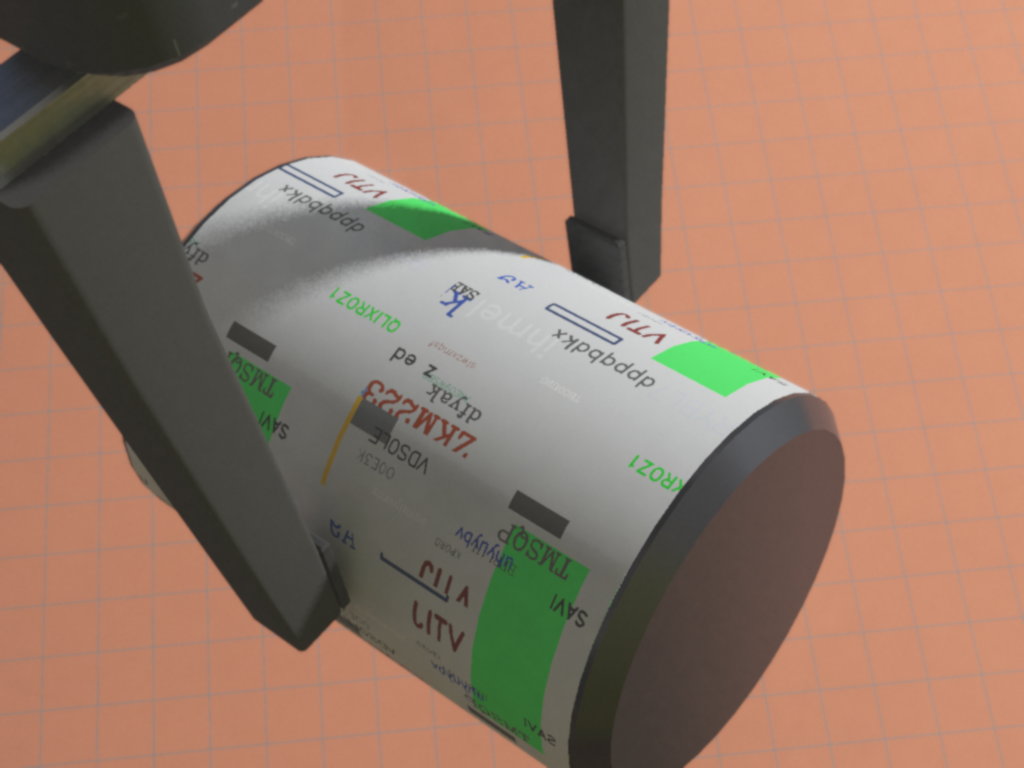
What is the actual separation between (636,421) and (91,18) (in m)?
0.110

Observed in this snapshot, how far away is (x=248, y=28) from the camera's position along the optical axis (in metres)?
0.700

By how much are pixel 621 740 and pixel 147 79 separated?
499 mm

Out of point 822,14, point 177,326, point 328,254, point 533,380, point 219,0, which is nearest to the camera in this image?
point 219,0

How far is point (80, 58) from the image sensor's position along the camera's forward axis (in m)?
0.171

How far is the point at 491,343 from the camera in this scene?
0.859ft

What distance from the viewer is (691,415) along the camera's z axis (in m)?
0.249

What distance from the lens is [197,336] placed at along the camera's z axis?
8.18 inches

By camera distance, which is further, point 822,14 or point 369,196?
point 822,14

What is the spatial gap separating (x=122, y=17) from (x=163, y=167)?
1.687 ft

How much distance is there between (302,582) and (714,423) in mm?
67

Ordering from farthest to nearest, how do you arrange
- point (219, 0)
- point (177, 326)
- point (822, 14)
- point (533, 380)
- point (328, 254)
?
point (822, 14), point (328, 254), point (533, 380), point (177, 326), point (219, 0)

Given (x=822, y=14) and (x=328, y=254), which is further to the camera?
(x=822, y=14)

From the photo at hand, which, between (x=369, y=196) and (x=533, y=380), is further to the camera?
(x=369, y=196)

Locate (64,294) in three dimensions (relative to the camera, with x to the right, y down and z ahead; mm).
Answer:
(-50, -10, 187)

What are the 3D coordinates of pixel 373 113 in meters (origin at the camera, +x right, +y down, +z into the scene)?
(-0.057, -0.110, 0.681)

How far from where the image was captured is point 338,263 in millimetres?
277

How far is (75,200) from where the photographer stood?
179 millimetres

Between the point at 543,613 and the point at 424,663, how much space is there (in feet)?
0.104

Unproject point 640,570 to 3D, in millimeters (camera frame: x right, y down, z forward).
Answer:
(18, 27, 238)

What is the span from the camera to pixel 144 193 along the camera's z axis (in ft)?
0.616

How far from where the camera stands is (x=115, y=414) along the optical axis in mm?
218

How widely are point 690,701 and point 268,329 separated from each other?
92mm
